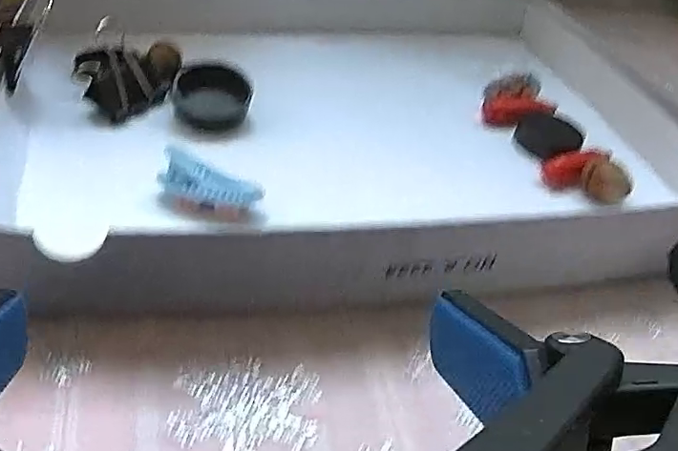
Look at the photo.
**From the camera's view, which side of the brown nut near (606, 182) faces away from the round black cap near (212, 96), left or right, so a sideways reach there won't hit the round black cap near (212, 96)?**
Right

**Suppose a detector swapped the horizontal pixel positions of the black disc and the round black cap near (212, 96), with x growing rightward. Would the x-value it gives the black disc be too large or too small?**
Too small

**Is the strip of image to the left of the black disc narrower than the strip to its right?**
No

